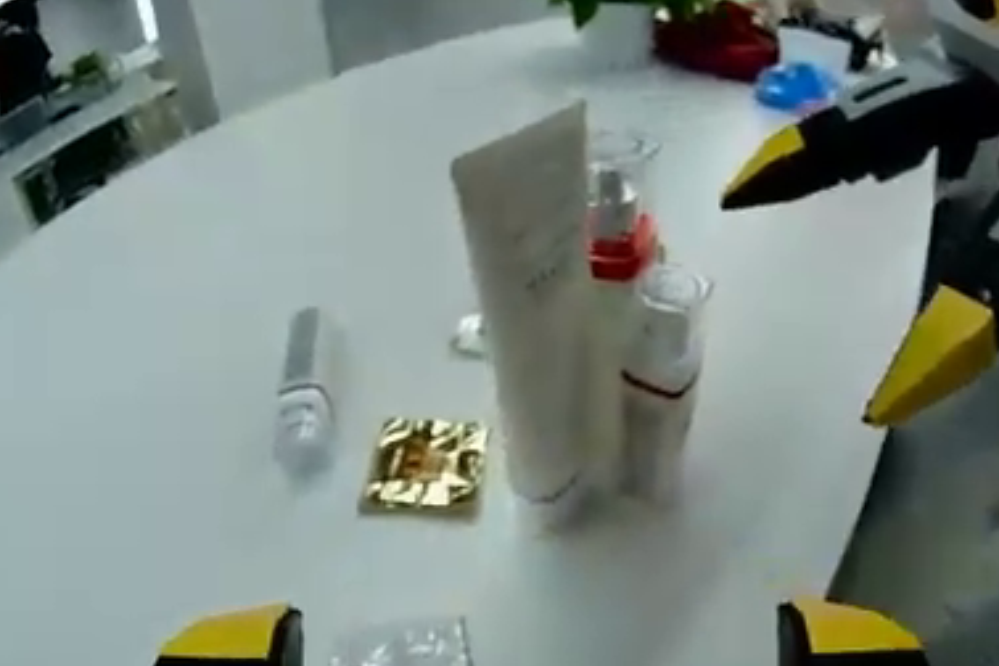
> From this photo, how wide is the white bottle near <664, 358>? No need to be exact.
3 cm
